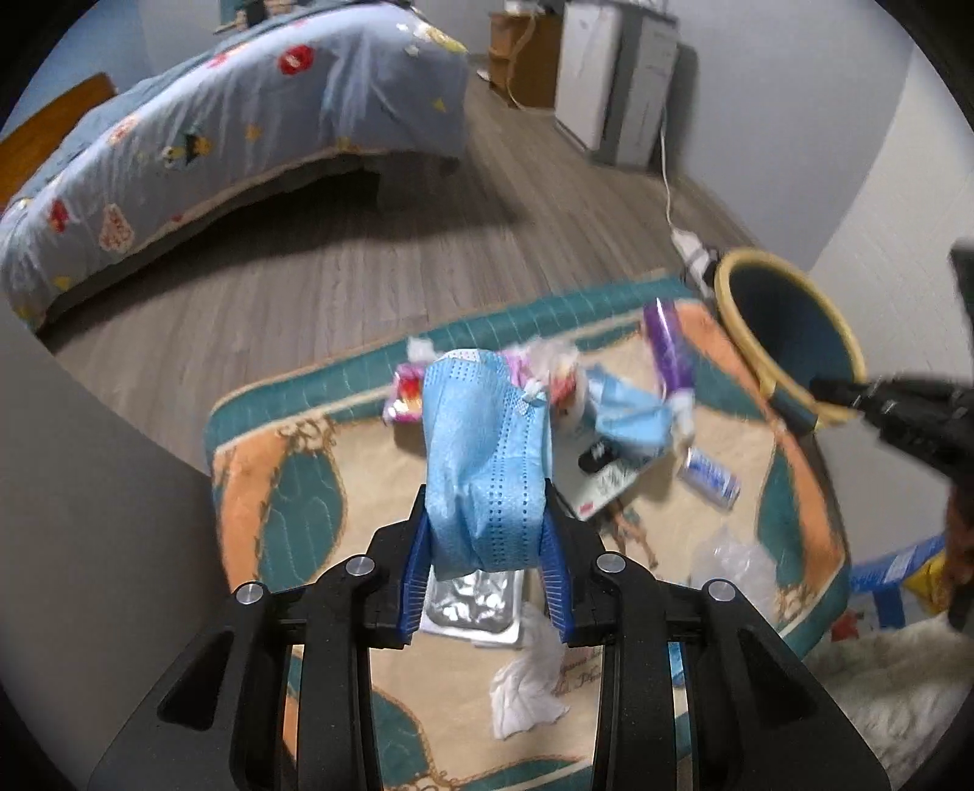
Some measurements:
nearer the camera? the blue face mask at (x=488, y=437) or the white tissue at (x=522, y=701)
The blue face mask.
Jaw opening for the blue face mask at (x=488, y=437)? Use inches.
Roughly 1.6 in.
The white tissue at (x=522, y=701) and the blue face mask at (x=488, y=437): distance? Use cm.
Roughly 19.1 cm.
